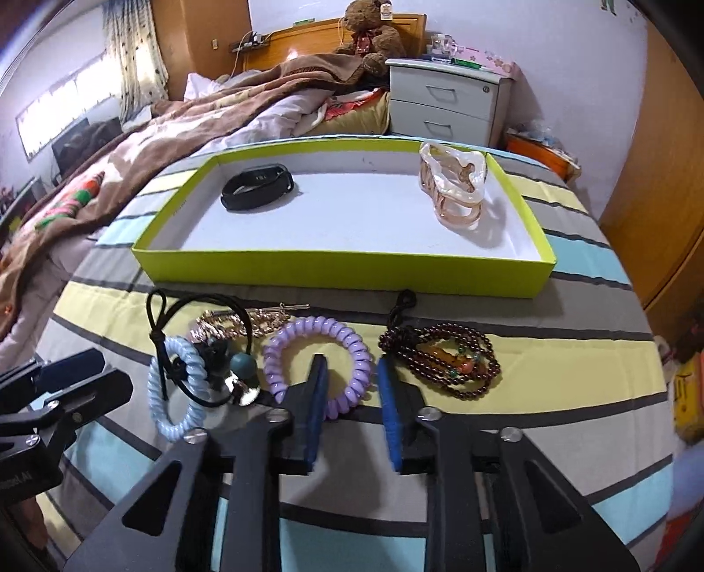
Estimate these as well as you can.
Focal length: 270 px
Can you tell me which is farther away, point (133,205) or point (292,275)?
Point (133,205)

Where along the depth axis is point (195,395), counting from the camera?
10.1 centimetres

Is point (164,138) further away from the camera than point (124,379)?
Yes

Please determine how far apart point (511,201) and point (124,379) are.
27.2 centimetres

How far is point (167,254) from me, looking through this camera?
13.8 centimetres

I want to know how far point (511,201) is from the camera.
17.0 centimetres

Judging from the image, how far is point (167,254) from point (133,205)?
23.3 centimetres

